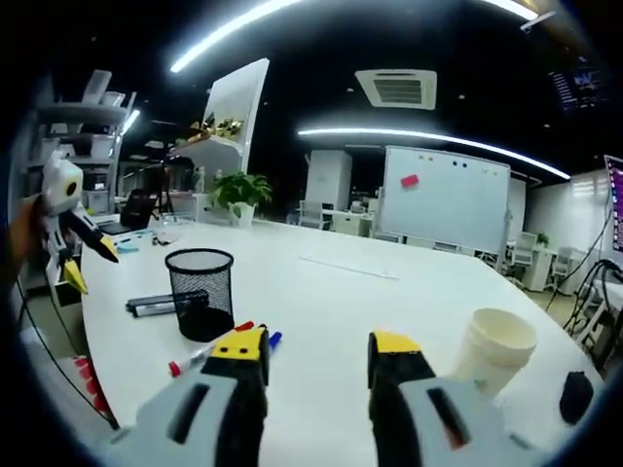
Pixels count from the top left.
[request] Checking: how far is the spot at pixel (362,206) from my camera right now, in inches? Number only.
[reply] 233.5
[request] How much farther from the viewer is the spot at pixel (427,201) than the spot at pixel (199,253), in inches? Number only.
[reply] 36.6
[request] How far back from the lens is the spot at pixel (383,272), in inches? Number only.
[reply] 21.8
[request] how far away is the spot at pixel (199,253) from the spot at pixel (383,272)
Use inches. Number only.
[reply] 18.4
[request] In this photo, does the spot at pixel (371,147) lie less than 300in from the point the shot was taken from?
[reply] Yes.
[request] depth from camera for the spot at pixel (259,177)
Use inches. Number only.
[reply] 45.2
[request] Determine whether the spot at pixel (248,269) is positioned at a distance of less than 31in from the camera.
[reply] Yes.
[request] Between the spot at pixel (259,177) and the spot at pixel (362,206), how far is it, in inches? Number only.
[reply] 199.4
